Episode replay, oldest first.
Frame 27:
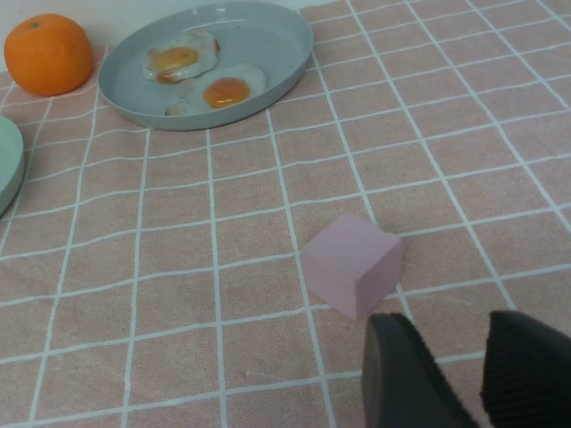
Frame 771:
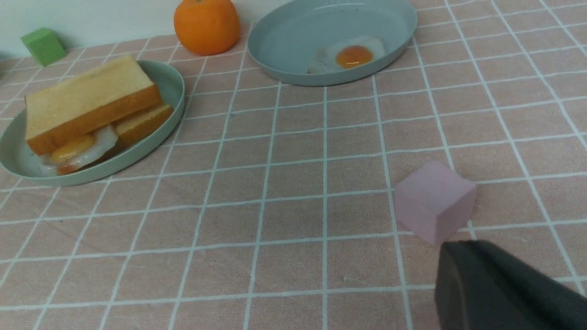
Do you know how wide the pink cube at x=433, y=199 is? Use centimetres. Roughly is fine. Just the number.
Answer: 5
